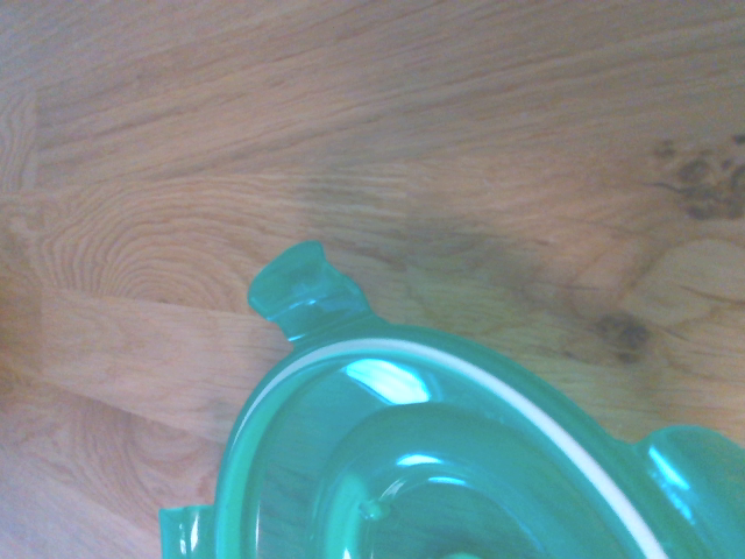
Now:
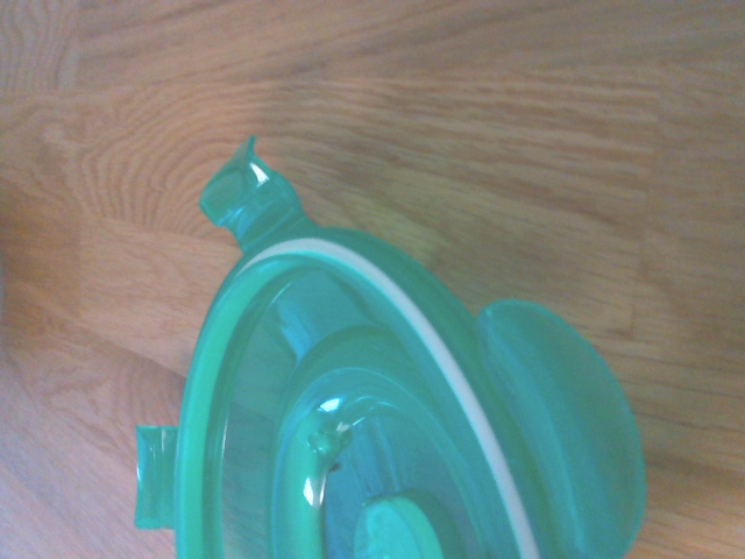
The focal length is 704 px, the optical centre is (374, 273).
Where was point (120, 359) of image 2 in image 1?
[76, 404]
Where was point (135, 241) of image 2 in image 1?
[85, 306]
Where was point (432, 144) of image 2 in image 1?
[286, 218]
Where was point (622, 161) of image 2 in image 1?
[390, 223]
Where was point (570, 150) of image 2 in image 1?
[363, 217]
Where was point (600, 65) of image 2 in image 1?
[373, 164]
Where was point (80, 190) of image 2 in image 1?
[40, 268]
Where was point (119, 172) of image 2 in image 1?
[71, 252]
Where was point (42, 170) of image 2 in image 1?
[8, 255]
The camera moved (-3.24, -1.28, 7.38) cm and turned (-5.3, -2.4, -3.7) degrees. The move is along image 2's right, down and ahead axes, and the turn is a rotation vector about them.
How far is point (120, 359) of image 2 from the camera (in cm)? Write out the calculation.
In image 1: (76, 404)
Lens distortion: small
With the camera's turn undone = (76, 404) rotated by (5.3, 2.4, 3.7) degrees = (108, 318)
Parallax in y = 318 − 359 = -41 px
Pixels from centre = 318 − 273 = 45 px
Depth = (focal length × move down − pixels from centre × move ahead) ÷ parallax = (704 × (-1.28) − 45 × 7.38) ÷ (-41) = (-901.12 − 332.1) ÷ (-41) = -1233.22 ÷ (-41) = 30.1 cm
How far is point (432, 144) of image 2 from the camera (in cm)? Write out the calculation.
In image 1: (286, 218)
Lens distortion: small
With the camera's turn undone = (286, 218) rotated by (5.3, 2.4, 3.7) degrees = (321, 148)
Parallax in x = 321 − 432 = -111 px
Pixels from centre = 321 − 374 = -53 px
Depth = (focal length × move right − pixels from centre × move ahead) ÷ parallax = (704 × (-3.24) − (-53) × 7.38) ÷ (-111) = (-2280.96 − (-391.14)) ÷ (-111) = -1889.82 ÷ (-111) = 17.0 cm
